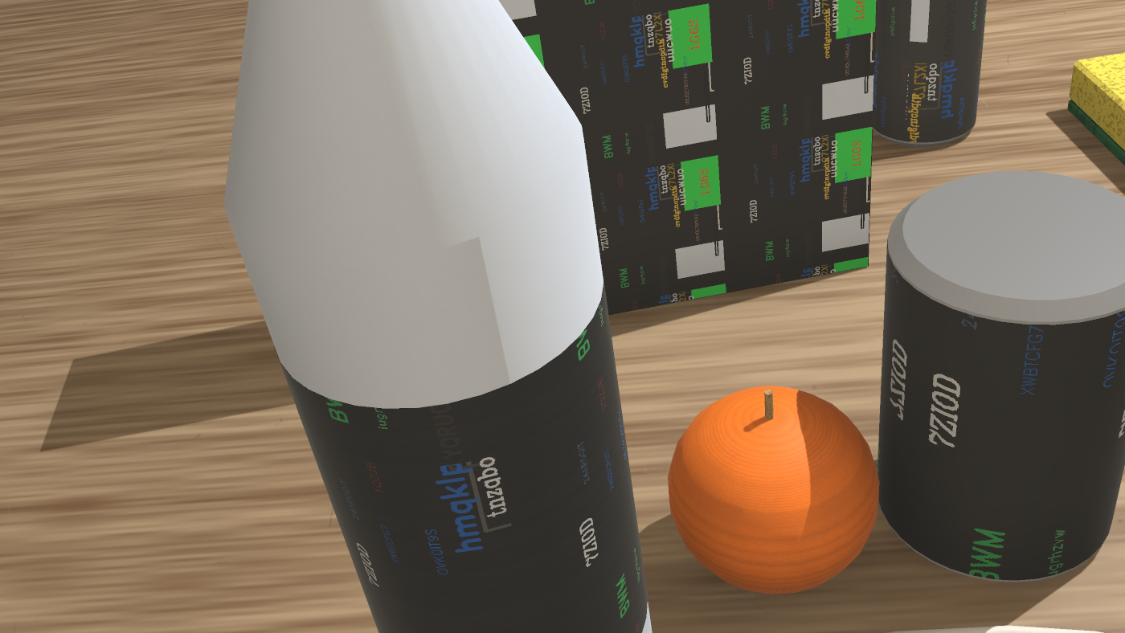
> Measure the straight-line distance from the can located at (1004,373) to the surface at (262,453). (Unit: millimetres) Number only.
285
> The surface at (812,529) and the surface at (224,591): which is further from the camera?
surface at (224,591)
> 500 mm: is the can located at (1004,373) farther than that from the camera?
no
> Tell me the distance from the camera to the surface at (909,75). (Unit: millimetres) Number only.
550
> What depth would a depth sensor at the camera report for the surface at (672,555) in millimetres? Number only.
383
